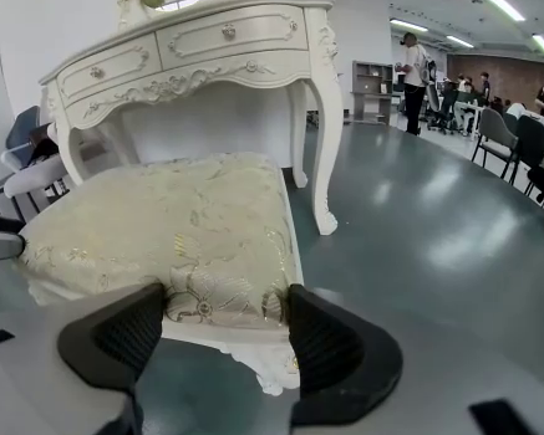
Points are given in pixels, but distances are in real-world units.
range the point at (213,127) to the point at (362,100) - 369 centimeters
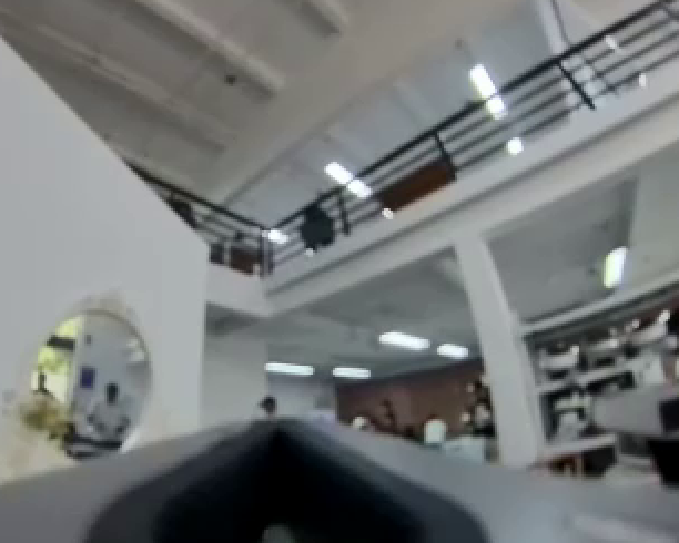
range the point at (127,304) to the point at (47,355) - 36 centimeters
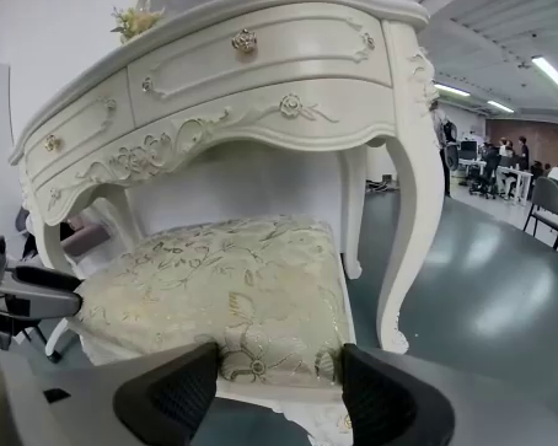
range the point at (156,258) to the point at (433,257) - 113 centimeters
